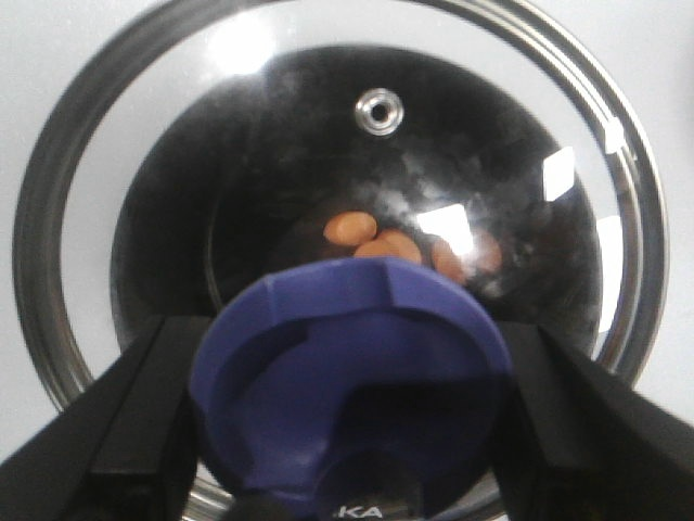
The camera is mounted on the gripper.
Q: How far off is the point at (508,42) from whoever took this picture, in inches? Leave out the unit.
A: 8.7
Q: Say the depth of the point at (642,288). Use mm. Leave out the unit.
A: 197
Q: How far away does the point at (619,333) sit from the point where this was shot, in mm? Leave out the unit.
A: 197
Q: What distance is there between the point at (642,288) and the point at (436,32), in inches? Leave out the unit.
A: 5.6
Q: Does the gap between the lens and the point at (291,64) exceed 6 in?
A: Yep
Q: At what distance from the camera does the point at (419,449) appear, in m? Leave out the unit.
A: 0.089
